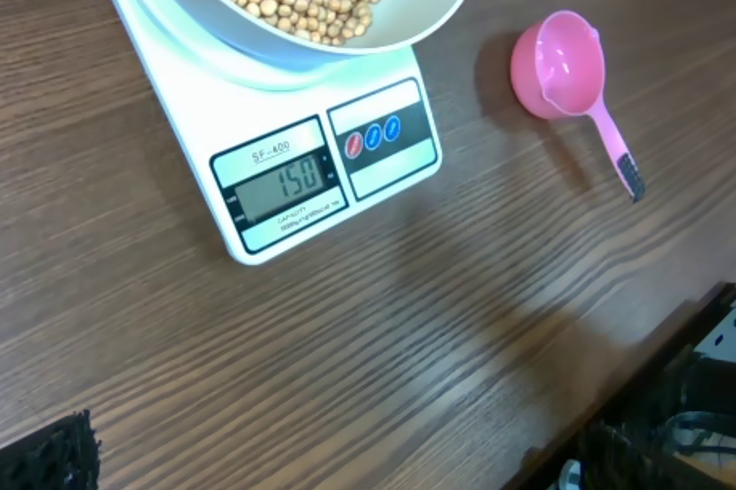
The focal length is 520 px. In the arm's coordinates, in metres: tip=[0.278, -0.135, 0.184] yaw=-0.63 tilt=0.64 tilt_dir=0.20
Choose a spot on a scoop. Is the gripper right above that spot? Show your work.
Scoop: pixel (560, 53)
Where the gripper would land: (178, 327)
Error right in the picture ≈ 0.270 m
Error up in the picture ≈ 0.192 m
Picture right, in the arm's axes = (cos(yaw), sin(yaw)) = (cos(-0.63), sin(-0.63)) = (0.808, -0.589)
Picture up, in the arm's axes = (-sin(yaw), cos(yaw)) = (0.589, 0.808)
Move = error right × picture right + error up × picture up = 0.270 × (0.808, -0.589) + 0.192 × (0.589, 0.808) = (0.331, -0.004) m
Target = tip + move = (0.278, -0.135) + (0.331, -0.004) = (0.609, -0.139) m
Distance to move = √(0.331² + (-0.004)²) = 0.331 m
Lined up (within 0.02 m)? 0.331 ≥ 0.02, so no
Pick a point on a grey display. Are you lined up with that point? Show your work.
Grey display: pixel (291, 182)
Where the gripper would land: (178, 327)
Error right in the picture ≈ 0.055 m
Error up in the picture ≈ 0.077 m
Picture right, in the arm's axes = (cos(yaw), sin(yaw)) = (cos(-0.63), sin(-0.63)) = (0.808, -0.589)
Picture up, in the arm's axes = (-sin(yaw), cos(yaw)) = (0.589, 0.808)
Move = error right × picture right + error up × picture up = 0.055 × (0.808, -0.589) + 0.077 × (0.589, 0.808) = (0.090, 0.030) m
Target = tip + move = (0.278, -0.135) + (0.090, 0.030) = (0.368, -0.105) m
Distance to move = √(0.090² + 0.030²) = 0.095 m
Lined up (within 0.02 m)? 0.095 ≥ 0.02, so no
